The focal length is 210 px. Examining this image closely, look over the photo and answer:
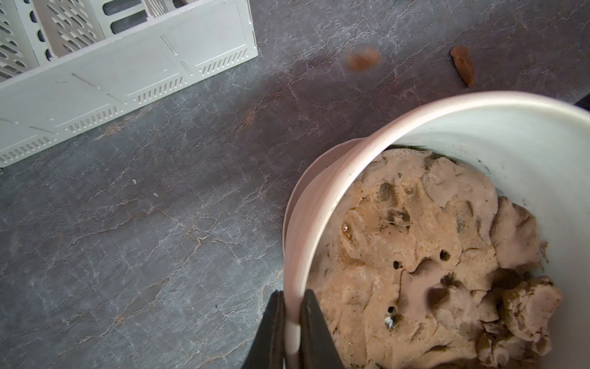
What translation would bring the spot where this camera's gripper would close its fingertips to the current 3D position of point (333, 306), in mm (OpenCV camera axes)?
(24, 18, 27)

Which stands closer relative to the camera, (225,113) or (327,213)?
(327,213)

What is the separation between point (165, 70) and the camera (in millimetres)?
218

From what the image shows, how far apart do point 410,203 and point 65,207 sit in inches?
14.23

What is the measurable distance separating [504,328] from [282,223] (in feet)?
0.65

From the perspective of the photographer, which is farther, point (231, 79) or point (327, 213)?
point (231, 79)

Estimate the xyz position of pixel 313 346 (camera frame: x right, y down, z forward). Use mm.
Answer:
(6, 47, 63)

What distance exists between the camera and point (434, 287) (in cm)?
13.2

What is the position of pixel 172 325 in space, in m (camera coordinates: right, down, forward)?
(-0.142, 0.157, 0.244)

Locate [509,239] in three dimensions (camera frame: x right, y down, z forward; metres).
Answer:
(0.143, 0.035, 0.136)

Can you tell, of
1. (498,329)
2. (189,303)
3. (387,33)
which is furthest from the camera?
(387,33)

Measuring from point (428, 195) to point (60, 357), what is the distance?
41.0cm

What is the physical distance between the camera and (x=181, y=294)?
0.806 feet

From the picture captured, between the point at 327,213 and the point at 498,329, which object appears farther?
the point at 498,329

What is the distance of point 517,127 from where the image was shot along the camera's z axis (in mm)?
100

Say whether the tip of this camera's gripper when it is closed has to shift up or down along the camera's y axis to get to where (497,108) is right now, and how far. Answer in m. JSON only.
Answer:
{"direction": "up", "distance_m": 0.080}

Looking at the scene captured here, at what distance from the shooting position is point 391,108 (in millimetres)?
268

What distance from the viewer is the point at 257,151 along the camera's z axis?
25.7cm

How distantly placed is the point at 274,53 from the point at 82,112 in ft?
0.73

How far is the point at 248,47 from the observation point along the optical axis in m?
0.24

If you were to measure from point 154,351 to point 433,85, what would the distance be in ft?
1.52

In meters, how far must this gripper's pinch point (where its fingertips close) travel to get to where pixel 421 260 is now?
0.09

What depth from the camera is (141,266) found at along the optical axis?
0.803ft

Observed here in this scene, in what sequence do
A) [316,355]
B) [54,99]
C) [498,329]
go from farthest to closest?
1. [54,99]
2. [498,329]
3. [316,355]

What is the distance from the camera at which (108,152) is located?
24.9 centimetres

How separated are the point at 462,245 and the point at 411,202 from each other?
0.146ft

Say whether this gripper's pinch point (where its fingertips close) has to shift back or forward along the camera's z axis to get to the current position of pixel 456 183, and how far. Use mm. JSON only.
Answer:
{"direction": "forward", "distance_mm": 40}
